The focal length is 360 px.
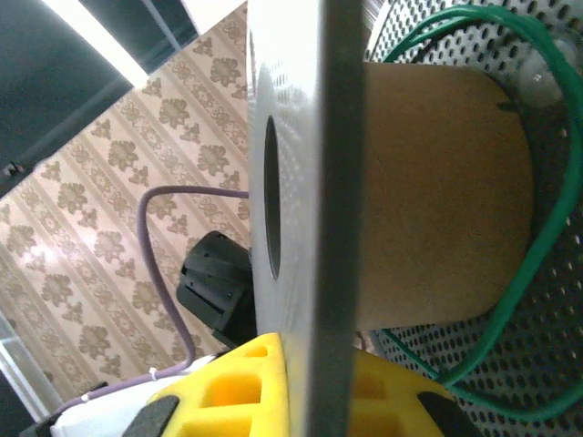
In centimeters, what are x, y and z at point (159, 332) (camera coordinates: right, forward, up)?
(-27.3, 71.8, -23.3)

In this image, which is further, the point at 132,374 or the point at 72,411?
the point at 132,374

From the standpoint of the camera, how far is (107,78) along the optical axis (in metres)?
2.59

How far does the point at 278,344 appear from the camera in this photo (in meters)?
0.08

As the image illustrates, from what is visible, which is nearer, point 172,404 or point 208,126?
point 172,404

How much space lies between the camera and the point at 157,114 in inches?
30.23

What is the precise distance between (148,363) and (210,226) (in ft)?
1.00

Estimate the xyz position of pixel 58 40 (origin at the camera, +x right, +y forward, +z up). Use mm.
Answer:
(-1631, 2437, 1232)

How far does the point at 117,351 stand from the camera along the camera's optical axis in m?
0.72

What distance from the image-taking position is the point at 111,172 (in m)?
0.76

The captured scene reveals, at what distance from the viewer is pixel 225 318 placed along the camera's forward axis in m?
0.29

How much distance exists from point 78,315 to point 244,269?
0.62 meters

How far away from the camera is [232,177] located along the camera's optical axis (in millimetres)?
745

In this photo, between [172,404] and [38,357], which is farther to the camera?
[38,357]

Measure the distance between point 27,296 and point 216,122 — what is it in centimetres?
53.9

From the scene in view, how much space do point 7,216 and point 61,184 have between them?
5.29 inches

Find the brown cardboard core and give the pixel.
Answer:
(437,191)

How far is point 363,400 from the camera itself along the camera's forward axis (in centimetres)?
6.1
